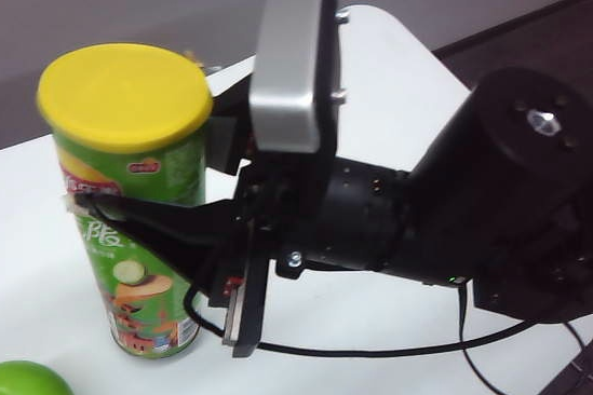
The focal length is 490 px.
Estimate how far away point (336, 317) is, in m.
0.419
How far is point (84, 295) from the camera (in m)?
0.390
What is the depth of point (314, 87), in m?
0.165
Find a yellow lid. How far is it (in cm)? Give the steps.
Location: (119, 98)
Edges: (37, 98), (211, 98)
Apparent span = 211 - 37 = 174 px
Physical span ≈ 6.9 cm
Distance = focal length * physical span / apparent span = 490 * 6.9 / 174 = 19.4 cm
